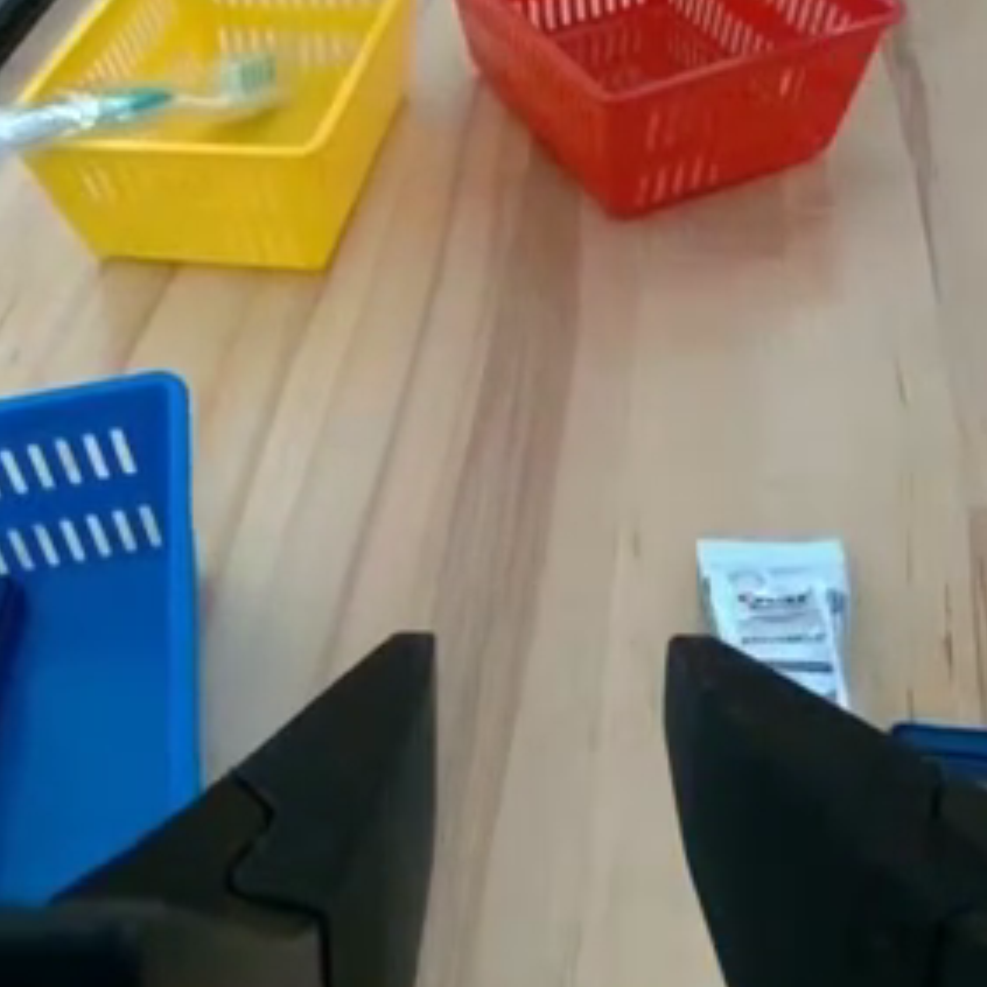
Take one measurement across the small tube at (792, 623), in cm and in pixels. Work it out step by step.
True size ≈ 3.2 cm
Edges: (708, 623), (845, 623)
Size in pixels = 845 - 708 = 137 px
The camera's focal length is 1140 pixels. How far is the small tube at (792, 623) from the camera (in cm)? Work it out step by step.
Distance = focal length · true size / size in pixels = 1140 · 3.2 / 137 = 26.6 cm
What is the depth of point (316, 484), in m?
0.327
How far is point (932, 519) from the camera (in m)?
0.302
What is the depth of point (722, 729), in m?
0.087
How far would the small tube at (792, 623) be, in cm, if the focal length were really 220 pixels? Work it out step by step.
Distance = focal length · true size / size in pixels = 220 · 3.2 / 137 = 5.1 cm
